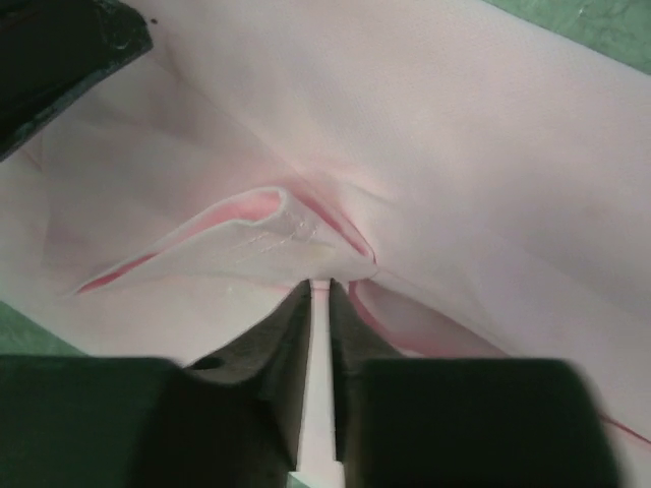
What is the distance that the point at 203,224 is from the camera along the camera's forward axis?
0.601ft

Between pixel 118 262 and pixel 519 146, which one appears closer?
pixel 519 146

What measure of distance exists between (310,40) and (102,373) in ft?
0.521

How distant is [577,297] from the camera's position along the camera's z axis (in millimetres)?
159

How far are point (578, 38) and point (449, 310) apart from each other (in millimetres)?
112

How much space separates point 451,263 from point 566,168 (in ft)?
0.183

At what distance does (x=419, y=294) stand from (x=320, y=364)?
6.2 cm

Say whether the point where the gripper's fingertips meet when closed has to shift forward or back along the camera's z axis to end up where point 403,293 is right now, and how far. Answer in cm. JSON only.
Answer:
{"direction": "forward", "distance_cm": 2.4}

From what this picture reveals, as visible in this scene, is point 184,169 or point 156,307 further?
point 156,307

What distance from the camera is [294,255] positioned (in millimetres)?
177

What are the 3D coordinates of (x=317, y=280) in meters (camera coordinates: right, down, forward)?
(-0.007, 0.017, 0.182)

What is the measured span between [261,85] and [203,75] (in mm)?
28

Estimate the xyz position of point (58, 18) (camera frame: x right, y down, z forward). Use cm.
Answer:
(-7.8, -6.3, 11.2)

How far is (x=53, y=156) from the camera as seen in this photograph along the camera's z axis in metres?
0.195

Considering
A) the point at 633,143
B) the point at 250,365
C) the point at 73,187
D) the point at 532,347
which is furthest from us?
the point at 73,187

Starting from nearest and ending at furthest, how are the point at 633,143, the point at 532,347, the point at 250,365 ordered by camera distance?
the point at 250,365 < the point at 633,143 < the point at 532,347

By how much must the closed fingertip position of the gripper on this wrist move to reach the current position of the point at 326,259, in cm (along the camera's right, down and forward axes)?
(0.2, -1.1, 2.5)

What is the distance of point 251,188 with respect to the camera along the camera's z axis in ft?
0.585

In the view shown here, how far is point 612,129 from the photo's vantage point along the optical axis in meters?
0.143

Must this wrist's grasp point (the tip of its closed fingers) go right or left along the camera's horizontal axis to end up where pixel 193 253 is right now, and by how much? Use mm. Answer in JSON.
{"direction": "left", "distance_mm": 61}

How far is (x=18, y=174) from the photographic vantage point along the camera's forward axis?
0.664 feet

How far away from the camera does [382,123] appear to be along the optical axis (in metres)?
0.162

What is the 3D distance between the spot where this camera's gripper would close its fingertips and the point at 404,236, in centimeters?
4.4

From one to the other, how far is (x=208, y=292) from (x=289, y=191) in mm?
69

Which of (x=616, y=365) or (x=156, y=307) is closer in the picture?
(x=616, y=365)

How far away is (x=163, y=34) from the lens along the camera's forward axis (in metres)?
0.174

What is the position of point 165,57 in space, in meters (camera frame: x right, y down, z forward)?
(-0.075, -0.082, 0.176)
